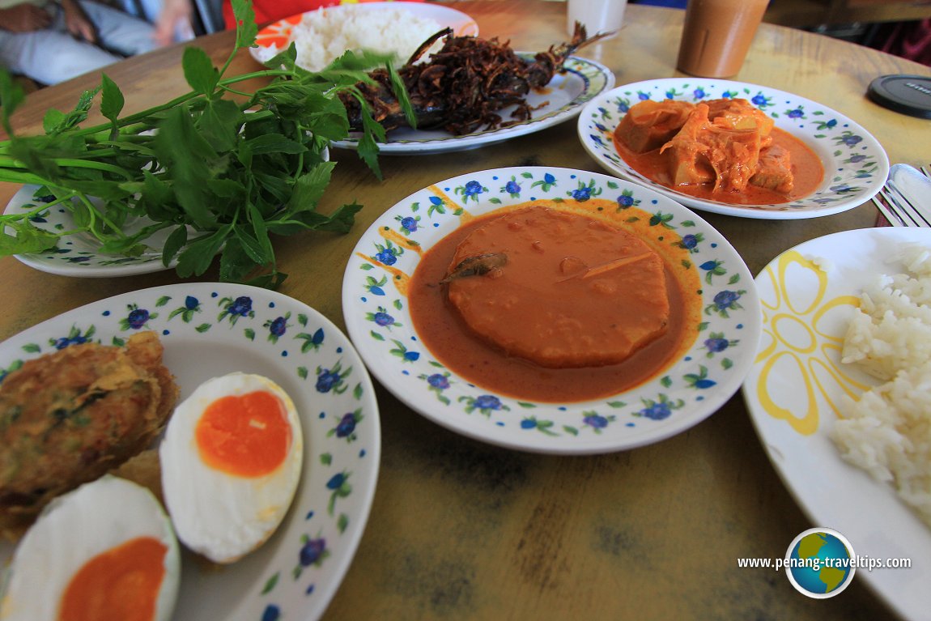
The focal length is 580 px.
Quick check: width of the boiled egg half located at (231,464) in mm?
Something like 51 mm.
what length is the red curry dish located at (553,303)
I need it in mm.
Approximately 130 mm.
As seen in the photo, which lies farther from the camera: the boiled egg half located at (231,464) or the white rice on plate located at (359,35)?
The farther one is the white rice on plate.
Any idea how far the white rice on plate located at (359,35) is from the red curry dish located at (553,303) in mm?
About 393 mm.
